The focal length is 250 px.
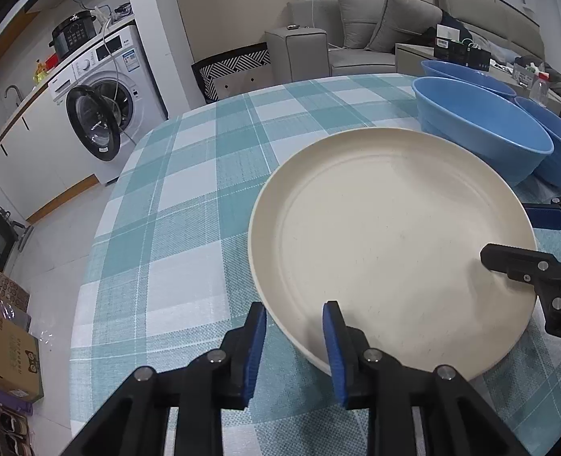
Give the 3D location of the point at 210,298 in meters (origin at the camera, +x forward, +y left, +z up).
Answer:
(0.179, 0.054, -0.053)

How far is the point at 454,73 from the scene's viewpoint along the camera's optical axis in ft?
0.99

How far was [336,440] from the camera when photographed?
0.328 ft

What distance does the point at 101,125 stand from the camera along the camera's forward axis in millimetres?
993

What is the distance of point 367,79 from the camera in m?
0.47

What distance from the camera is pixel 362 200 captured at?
0.609ft

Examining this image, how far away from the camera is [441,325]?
4.71 inches

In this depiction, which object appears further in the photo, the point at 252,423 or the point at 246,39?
the point at 246,39

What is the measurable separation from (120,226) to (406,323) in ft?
1.03

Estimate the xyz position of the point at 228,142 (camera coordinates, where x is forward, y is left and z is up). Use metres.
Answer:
(0.336, 0.075, 0.123)

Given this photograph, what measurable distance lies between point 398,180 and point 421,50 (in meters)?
0.80

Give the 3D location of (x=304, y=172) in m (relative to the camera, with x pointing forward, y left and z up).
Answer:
(0.190, -0.019, 0.044)

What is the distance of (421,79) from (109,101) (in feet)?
4.17

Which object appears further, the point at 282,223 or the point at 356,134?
the point at 356,134

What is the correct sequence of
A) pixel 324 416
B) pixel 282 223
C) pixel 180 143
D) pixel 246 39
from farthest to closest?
1. pixel 246 39
2. pixel 180 143
3. pixel 282 223
4. pixel 324 416

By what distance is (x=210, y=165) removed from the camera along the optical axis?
0.30 m

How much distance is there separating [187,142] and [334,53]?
1.17m

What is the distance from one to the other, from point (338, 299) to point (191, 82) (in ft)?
5.21

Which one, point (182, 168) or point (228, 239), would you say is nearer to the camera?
point (228, 239)

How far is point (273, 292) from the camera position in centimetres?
14.0

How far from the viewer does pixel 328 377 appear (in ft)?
0.42

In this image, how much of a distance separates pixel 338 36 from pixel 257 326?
1.76m

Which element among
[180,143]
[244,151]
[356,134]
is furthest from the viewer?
[180,143]
